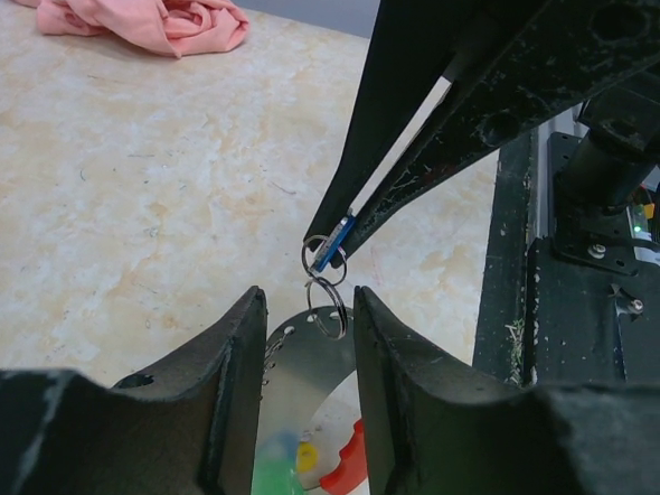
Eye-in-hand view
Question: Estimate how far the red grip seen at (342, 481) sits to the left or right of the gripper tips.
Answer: 1.8 centimeters to the right

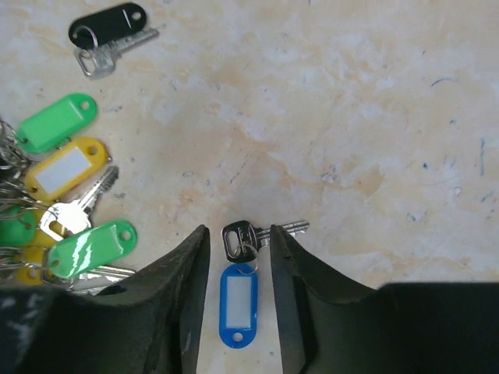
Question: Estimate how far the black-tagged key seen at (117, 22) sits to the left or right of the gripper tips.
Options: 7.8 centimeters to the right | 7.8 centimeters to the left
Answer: 7.8 centimeters to the left

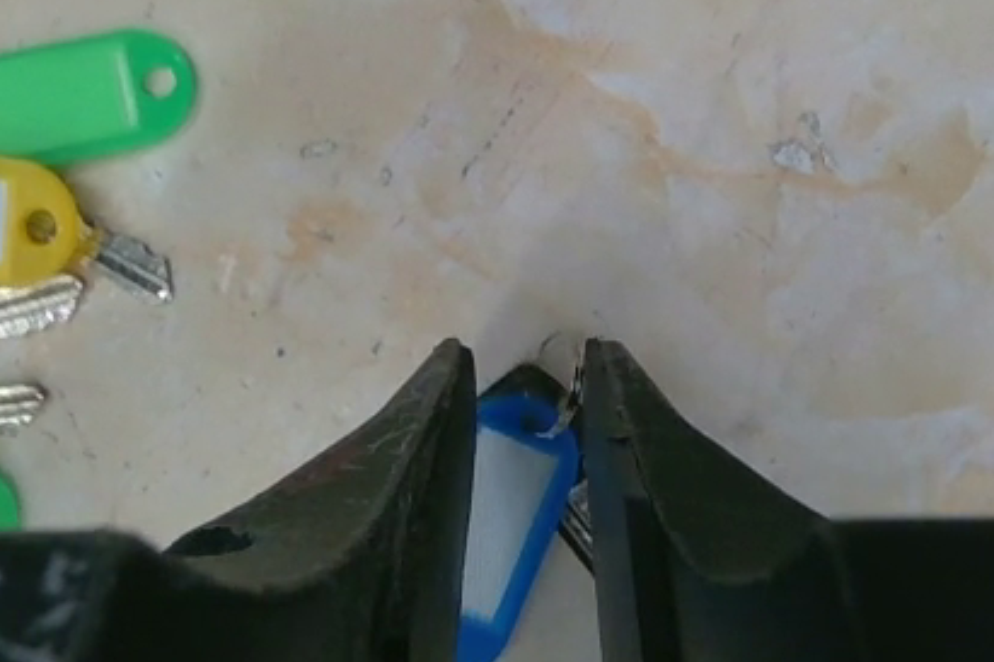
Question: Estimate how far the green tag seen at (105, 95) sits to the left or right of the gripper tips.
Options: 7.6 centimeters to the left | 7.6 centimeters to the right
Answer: 7.6 centimeters to the left

